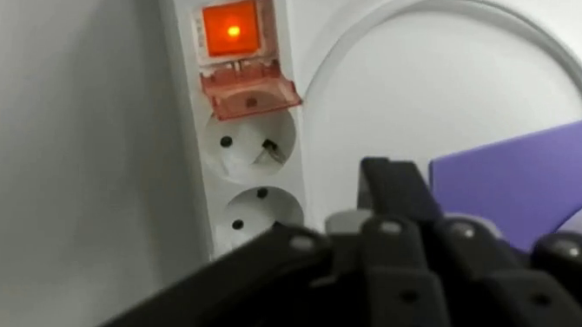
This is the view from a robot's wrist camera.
depth check: the spot at pixel 505,48 vs the spot at pixel 532,291, which is farther
Answer: That would be the spot at pixel 505,48.
depth check: the spot at pixel 556,167 vs the spot at pixel 213,245, which is farther
Answer: That would be the spot at pixel 556,167.
depth check: the spot at pixel 486,64 vs the spot at pixel 234,160, which is farther
Answer: That would be the spot at pixel 486,64.
Find the depth of the spot at pixel 340,13.
Answer: That's 302 millimeters.
Tell me how far it is between the spot at pixel 213,245 and the spot at pixel 340,13.
Answer: Around 124 millimeters, point to point.
Between the spot at pixel 532,291 and the spot at pixel 234,160, what's the distance?
Answer: I'd say 185 millimeters.
